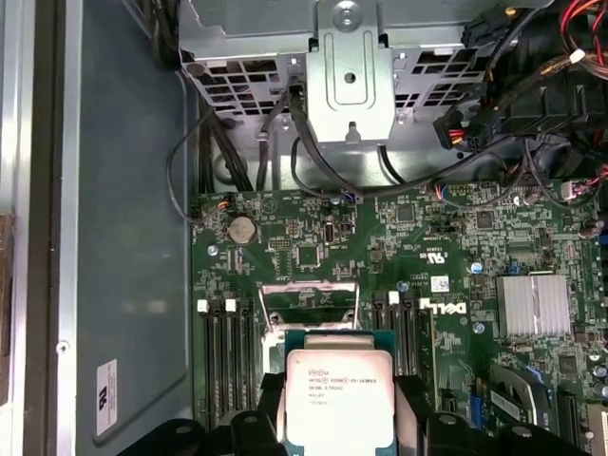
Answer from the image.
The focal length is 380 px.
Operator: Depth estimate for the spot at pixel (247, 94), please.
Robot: 26.2cm
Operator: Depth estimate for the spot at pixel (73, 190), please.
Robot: 14.0cm
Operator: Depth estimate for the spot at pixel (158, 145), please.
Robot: 23.8cm
